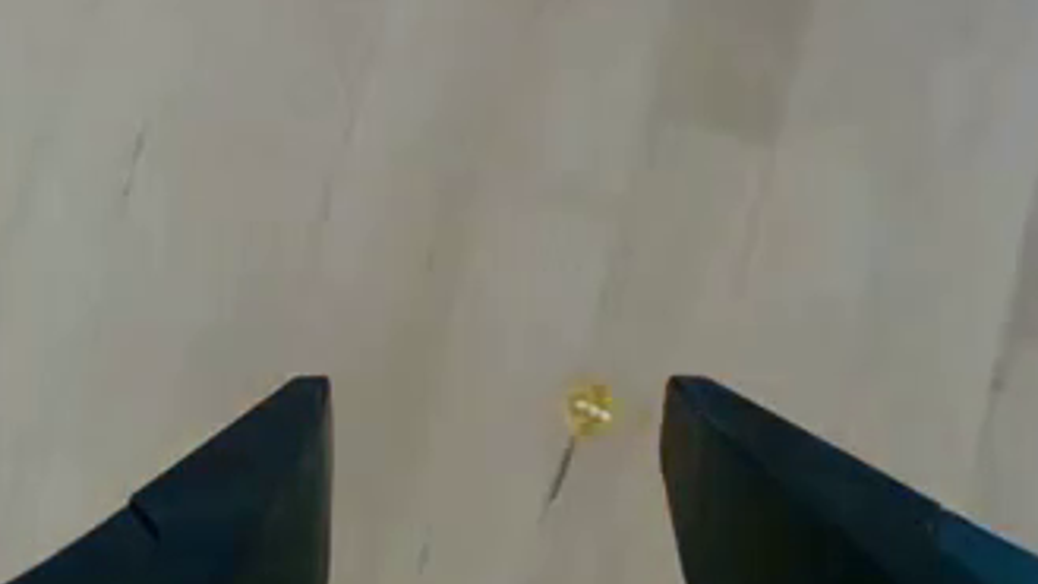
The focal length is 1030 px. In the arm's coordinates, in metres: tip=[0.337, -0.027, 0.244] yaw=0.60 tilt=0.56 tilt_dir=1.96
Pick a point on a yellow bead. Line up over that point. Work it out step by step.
Yellow bead: at (591, 415)
Where the gripper would land: (338, 439)
Error right in the image ≈ 0.090 m
Error up in the image ≈ 0.008 m
Image right, in the arm's axes = (cos(yaw), sin(yaw)) = (cos(0.60), sin(0.60)) = (0.825, 0.565)
Image up, in the arm's axes = (-sin(yaw), cos(yaw)) = (-0.565, 0.825)
Move = error right × image right + error up × image up = 0.090 × (0.825, 0.565) + 0.008 × (-0.565, 0.825) = (0.070, 0.057) m
Target = tip + move = (0.337, -0.027) + (0.070, 0.057) = (0.407, 0.030) m
Distance to move = √(0.070² + 0.057²) = 0.090 m
Lined up to begin with (within 0.02 m)? 0.090 ≥ 0.02, so no
